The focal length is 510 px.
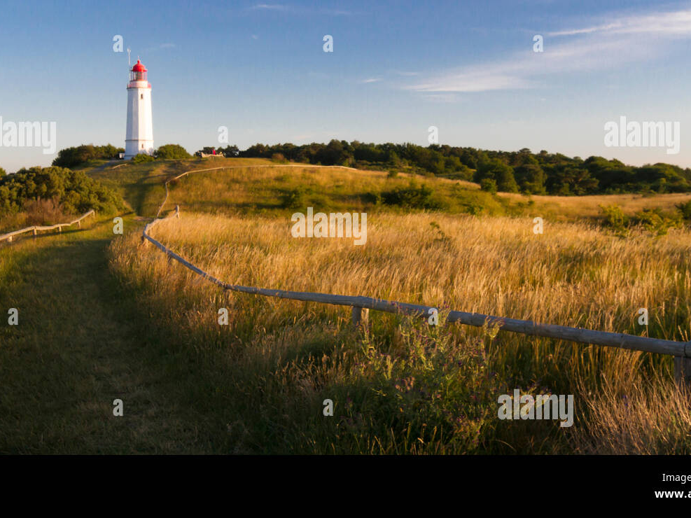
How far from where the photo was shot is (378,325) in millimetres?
5820

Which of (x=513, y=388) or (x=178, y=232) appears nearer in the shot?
(x=513, y=388)

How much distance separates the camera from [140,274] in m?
9.85

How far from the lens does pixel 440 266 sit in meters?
9.26

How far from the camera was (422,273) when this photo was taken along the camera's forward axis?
8.68 meters

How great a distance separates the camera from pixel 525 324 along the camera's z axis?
4.36 metres

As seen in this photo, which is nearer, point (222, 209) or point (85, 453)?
point (85, 453)

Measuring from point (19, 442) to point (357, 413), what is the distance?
2937mm

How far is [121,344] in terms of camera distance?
6.92 m

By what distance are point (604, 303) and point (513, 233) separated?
11110mm

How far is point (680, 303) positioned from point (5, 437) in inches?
281

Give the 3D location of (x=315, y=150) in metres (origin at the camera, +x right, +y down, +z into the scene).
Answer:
(-4.27, -15.29, 72.15)

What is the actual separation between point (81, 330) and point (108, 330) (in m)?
0.36

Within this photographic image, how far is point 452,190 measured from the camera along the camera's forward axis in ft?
121

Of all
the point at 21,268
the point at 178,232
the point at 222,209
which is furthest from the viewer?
the point at 222,209

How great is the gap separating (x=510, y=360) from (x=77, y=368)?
4.86 metres

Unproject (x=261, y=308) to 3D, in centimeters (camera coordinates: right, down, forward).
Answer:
(-110, 65, 666)

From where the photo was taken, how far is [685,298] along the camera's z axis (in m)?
6.11

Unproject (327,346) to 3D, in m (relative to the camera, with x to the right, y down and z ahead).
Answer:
(-0.19, 0.90, 5.24)

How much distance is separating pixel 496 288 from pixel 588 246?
5.02 metres

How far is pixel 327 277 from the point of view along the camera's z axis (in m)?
8.19

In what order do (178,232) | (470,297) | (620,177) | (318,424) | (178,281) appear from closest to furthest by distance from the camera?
1. (318,424)
2. (470,297)
3. (178,281)
4. (178,232)
5. (620,177)

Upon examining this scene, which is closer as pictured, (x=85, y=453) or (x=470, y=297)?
(x=85, y=453)
